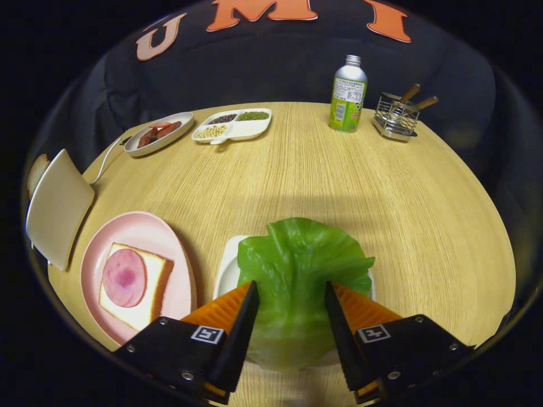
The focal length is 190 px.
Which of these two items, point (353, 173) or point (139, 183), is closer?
point (353, 173)

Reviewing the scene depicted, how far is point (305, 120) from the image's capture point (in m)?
0.372

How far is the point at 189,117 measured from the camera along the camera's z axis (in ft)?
1.416

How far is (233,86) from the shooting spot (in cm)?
53.6

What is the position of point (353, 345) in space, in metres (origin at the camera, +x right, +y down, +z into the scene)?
(0.035, 0.074, 0.053)

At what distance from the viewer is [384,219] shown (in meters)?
0.190

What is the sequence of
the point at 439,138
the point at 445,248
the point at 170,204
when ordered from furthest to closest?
the point at 439,138, the point at 170,204, the point at 445,248

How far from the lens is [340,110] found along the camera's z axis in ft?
0.936

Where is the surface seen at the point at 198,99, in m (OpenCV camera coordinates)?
(-0.309, -0.483, 0.598)

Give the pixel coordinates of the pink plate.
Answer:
(141,226)

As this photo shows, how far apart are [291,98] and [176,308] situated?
0.687 m

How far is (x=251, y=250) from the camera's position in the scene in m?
0.152

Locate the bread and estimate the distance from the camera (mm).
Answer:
(154, 285), 142 mm

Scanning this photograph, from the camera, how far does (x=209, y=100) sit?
0.600m

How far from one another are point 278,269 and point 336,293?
0.168ft

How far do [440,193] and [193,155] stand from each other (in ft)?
1.443

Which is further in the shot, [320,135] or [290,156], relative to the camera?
[320,135]

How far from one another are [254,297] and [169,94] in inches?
35.77

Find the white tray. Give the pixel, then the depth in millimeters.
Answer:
(225, 271), 157 millimeters

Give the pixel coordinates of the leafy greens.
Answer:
(296, 271)

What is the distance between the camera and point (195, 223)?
21.5cm
